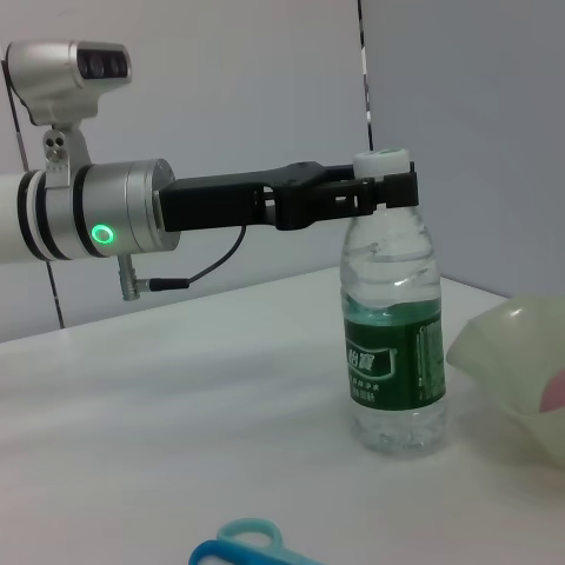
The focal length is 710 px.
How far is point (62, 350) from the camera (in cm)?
68.1
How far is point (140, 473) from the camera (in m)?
0.437
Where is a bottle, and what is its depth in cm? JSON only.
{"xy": [389, 267], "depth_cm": 39.4}
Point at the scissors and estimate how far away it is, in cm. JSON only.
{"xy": [227, 544], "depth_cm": 35.6}
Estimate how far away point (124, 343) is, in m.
0.679
